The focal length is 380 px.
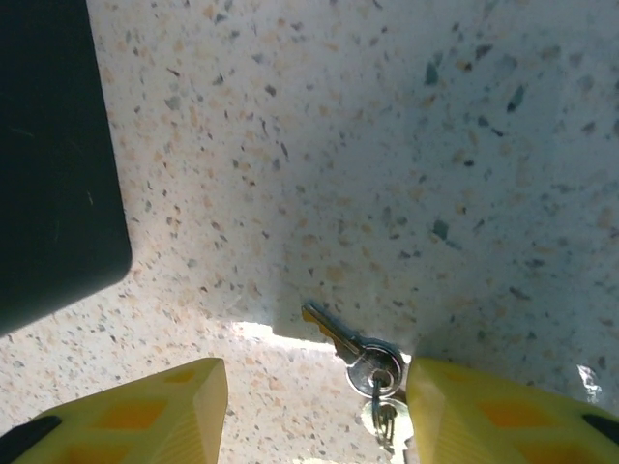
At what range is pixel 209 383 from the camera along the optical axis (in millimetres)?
81

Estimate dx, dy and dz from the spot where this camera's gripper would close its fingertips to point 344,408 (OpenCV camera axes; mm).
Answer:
(8, 13, 10)

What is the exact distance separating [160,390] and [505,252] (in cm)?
7.5

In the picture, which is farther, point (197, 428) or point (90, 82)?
point (90, 82)

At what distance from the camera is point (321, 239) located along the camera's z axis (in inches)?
3.60

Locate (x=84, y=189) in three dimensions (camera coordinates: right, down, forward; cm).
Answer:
(-6.0, -1.2, 9.9)

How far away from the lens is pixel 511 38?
67 mm

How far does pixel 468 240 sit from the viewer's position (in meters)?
0.079

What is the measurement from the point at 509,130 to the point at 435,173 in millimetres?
15

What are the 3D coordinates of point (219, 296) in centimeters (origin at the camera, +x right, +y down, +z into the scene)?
(-2.6, 1.7, 10.8)

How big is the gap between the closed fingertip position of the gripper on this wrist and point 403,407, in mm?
24

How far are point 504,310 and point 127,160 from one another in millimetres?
103

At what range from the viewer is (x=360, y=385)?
0.325 ft

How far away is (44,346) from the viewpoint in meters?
0.146

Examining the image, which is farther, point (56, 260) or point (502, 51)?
point (56, 260)

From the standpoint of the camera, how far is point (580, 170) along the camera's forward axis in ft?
0.226

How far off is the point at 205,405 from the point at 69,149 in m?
0.070

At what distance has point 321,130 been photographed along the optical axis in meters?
0.084

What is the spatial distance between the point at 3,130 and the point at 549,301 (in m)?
0.118

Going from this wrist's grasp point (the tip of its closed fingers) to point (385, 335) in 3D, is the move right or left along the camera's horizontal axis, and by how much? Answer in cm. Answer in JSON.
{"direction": "right", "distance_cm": 1.7}

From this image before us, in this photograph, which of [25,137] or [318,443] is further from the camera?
[318,443]

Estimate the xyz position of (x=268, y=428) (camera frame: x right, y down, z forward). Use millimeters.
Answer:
(-13, 59, 116)

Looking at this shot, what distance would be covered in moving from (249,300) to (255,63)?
60mm

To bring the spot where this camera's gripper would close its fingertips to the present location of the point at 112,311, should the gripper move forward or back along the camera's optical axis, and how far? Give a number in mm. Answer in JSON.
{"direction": "forward", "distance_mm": 33}

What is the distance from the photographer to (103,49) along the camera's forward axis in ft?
0.323
